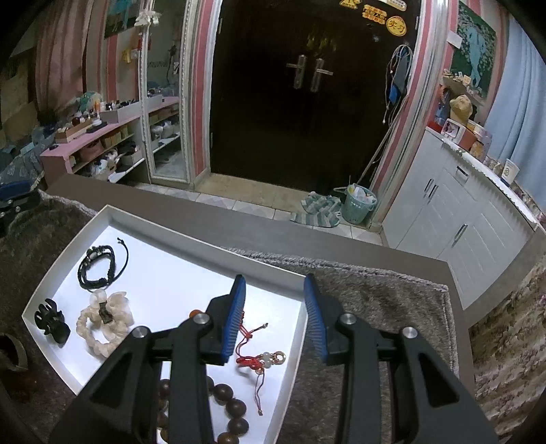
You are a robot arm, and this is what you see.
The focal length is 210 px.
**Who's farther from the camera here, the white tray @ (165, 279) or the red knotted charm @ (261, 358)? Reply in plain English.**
The white tray lies farther out.

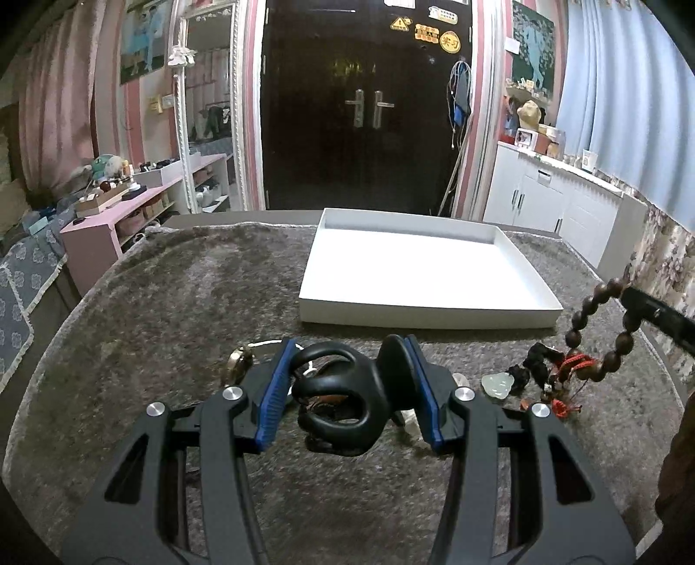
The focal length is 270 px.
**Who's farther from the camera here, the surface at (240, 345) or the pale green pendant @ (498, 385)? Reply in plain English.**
The surface at (240, 345) lies farther out.

